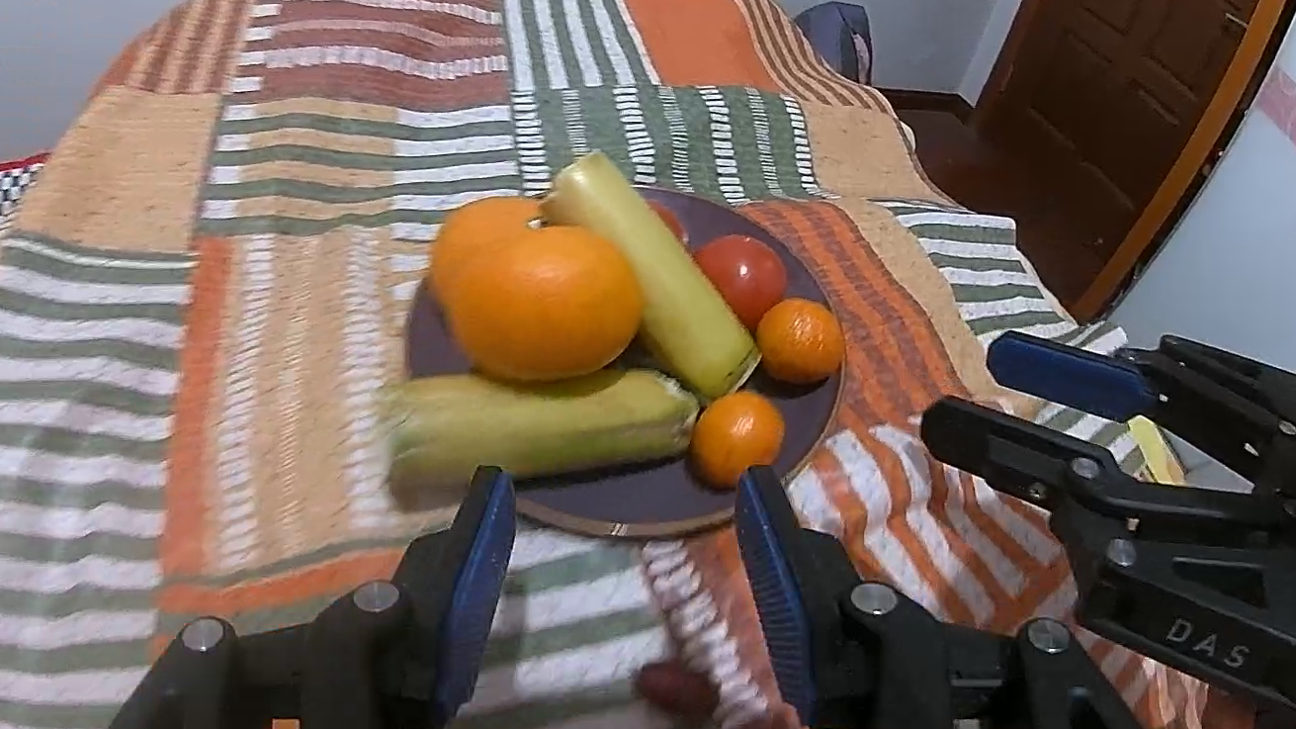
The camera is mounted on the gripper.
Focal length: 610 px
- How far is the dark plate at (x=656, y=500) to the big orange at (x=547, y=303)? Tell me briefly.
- 3.3 inches or so.
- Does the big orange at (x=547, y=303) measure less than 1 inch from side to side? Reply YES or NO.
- NO.
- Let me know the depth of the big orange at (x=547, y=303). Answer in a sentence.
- I'd estimate 7.1 inches.
